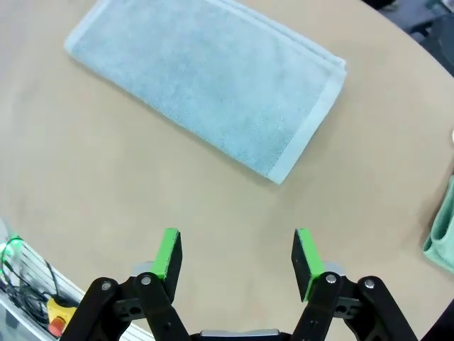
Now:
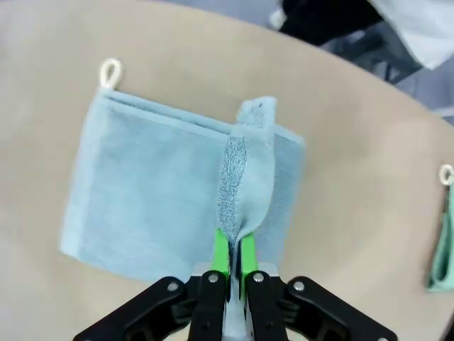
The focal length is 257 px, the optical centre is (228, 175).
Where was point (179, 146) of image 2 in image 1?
[218, 31]
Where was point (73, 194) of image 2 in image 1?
[129, 51]
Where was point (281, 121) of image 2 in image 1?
[299, 33]
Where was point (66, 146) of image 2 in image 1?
[136, 19]
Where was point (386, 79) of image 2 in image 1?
hidden
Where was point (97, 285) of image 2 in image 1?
[118, 126]
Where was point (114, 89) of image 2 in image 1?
out of view
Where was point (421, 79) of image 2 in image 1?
out of view
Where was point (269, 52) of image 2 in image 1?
out of view
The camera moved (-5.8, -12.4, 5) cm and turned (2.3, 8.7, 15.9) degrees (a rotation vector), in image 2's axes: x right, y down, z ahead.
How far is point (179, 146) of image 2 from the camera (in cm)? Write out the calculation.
Match in image 1: (218, 31)
Lens distortion: too large to triangulate
Depth by eye ≈ 23.3 cm
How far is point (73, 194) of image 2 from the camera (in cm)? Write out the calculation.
Match in image 1: (129, 51)
Lens distortion: too large to triangulate
Depth by eye ≈ 22.6 cm
